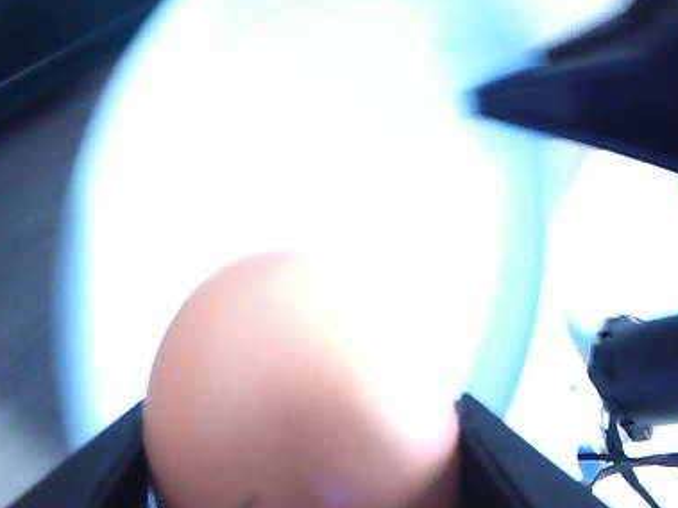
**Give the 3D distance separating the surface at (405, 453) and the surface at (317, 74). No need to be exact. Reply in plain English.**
The surface at (405, 453) and the surface at (317, 74) are 18 cm apart.

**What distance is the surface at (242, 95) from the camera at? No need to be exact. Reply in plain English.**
The scene depth at the surface at (242, 95) is 23 cm.

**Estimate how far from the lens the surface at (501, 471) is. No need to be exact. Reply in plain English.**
The surface at (501, 471) is at a depth of 10 cm.

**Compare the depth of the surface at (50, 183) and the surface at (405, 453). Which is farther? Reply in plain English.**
Of the surface at (50, 183) and the surface at (405, 453), the one with the larger depth is the surface at (50, 183).

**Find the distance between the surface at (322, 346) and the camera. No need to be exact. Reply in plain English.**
The surface at (322, 346) lies at roughly 9 cm from the camera.

